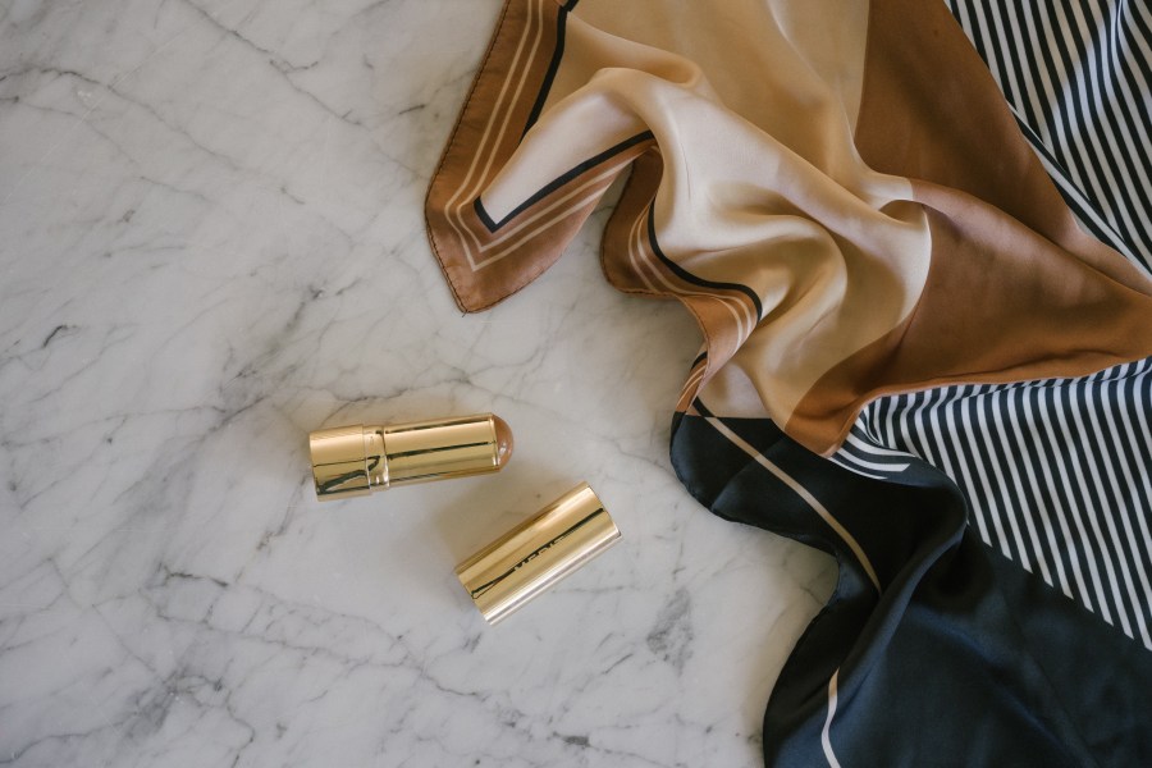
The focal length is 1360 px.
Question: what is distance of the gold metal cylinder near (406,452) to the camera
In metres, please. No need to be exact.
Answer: around 0.51 metres

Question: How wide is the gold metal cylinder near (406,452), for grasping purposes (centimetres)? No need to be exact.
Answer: around 2 centimetres

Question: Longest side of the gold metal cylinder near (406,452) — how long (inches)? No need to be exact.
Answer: around 3 inches

